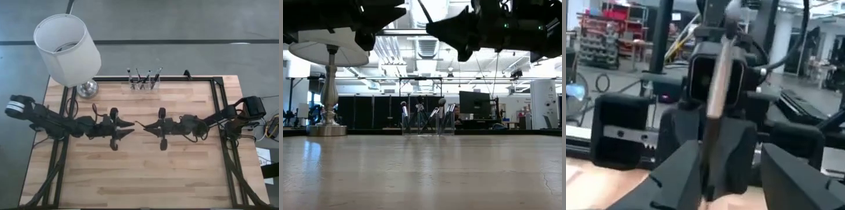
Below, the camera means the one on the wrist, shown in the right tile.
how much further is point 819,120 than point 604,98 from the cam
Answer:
654 millimeters
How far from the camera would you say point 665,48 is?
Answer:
993 millimeters
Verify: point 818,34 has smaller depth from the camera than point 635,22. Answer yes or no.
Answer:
yes
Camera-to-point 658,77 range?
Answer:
953 millimeters
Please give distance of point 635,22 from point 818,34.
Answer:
3145 millimeters
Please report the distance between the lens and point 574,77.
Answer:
3230 millimeters
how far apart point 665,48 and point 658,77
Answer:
114 millimeters
